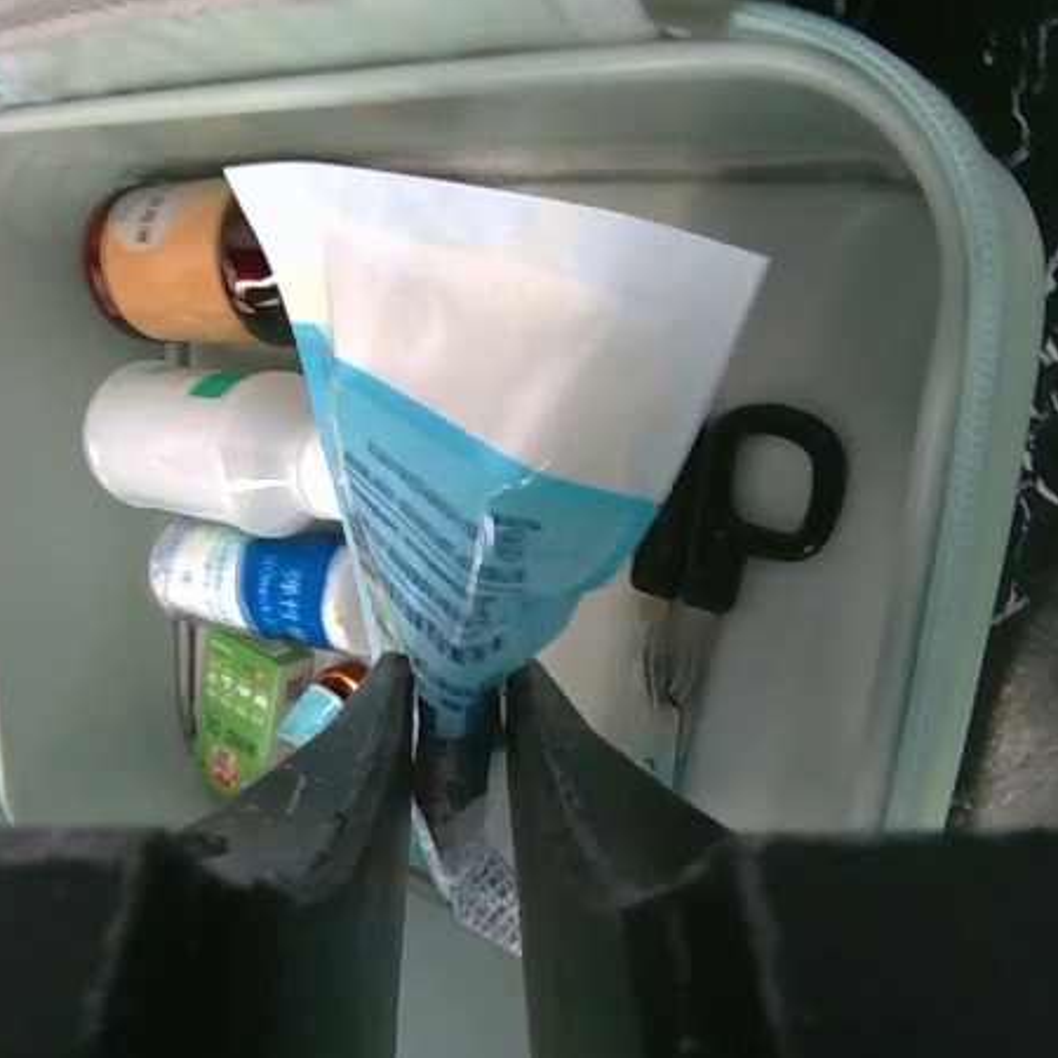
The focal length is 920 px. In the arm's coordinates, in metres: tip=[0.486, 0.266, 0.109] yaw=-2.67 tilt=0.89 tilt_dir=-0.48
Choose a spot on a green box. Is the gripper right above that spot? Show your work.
Green box: at (259, 675)
Going straight down, the gripper lands at: (672, 583)
Gap right in the picture ≈ -0.134 m
Gap up in the picture ≈ -0.044 m
Picture right, in the arm's axes = (cos(yaw), sin(yaw)) = (cos(-2.67), sin(-2.67)) = (-0.891, -0.454)
Picture up, in the arm's axes = (-sin(yaw), cos(yaw)) = (0.454, -0.891)
Move = gap right × picture right + gap up × picture up = -0.134 × (-0.891, -0.454) + (-0.044) × (0.454, -0.891) = (0.099, 0.100) m
New position = tip + move = (0.486, 0.266) + (0.099, 0.100) = (0.585, 0.366) m
Distance to move = √(0.099² + 0.100²) = 0.141 m
Lined up (within 0.02 m)? 0.141 ≥ 0.02, so no
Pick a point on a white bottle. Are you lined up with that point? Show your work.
White bottle: at (208, 445)
Going straight down, the gripper lands at: (672, 583)
Gap right in the picture ≈ -0.117 m
Gap up in the picture ≈ 0.030 m
Picture right, in the arm's axes = (cos(yaw), sin(yaw)) = (cos(-2.67), sin(-2.67)) = (-0.891, -0.454)
Picture up, in the arm's axes = (-sin(yaw), cos(yaw)) = (0.454, -0.891)
Move = gap right × picture right + gap up × picture up = -0.117 × (-0.891, -0.454) + 0.030 × (0.454, -0.891) = (0.118, 0.026) m
New position = tip + move = (0.486, 0.266) + (0.118, 0.026) = (0.604, 0.292) m
Distance to move = √(0.118² + 0.026²) = 0.121 m
Lined up (within 0.02 m)? 0.121 ≥ 0.02, so no
